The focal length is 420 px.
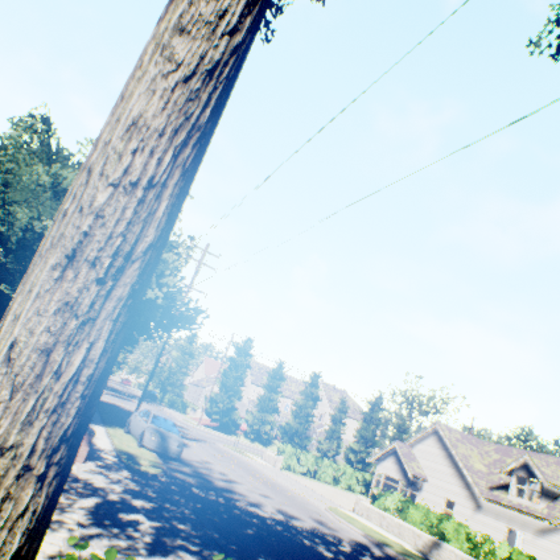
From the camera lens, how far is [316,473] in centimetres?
3658

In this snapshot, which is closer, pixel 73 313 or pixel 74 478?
pixel 73 313

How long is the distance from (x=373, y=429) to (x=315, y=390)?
11.5 m

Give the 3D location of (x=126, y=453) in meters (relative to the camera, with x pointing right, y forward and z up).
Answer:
(-6.01, 15.88, -6.82)

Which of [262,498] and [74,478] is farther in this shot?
[262,498]

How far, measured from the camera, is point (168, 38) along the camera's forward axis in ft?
7.14

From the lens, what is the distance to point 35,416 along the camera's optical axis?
1737mm

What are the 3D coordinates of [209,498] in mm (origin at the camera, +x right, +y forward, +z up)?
(-2429, 13886, -7527)

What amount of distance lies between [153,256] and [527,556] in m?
20.0

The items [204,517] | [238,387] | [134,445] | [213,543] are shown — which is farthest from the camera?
[238,387]

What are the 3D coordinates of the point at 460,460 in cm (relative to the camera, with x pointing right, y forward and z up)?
(1309, 3000, -1321)

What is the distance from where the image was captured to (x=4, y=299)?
87.3 ft

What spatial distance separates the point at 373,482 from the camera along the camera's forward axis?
35141mm

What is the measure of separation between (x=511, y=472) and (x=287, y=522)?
20.3m

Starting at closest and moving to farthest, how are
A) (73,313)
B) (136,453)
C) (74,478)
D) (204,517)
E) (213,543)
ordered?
(73,313), (213,543), (74,478), (204,517), (136,453)

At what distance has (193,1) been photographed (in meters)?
2.25

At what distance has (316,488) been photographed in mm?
29232

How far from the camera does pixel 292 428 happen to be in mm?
54448

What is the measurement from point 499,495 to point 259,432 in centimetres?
3188

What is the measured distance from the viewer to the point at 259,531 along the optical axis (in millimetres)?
12019

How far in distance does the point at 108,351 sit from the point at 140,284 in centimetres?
36

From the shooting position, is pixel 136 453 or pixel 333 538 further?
pixel 136 453

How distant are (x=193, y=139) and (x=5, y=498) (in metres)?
1.83
